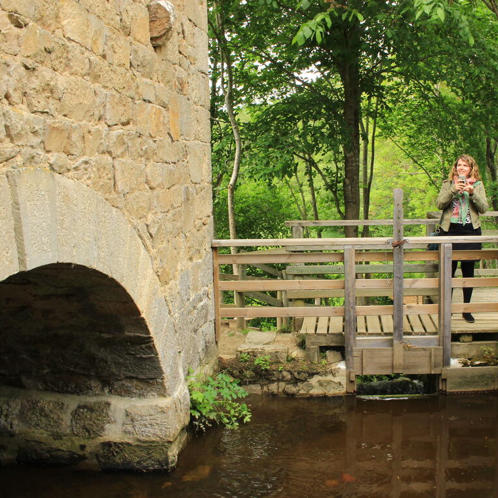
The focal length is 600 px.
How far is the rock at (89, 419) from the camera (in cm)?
434.8
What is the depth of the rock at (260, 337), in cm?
613.3
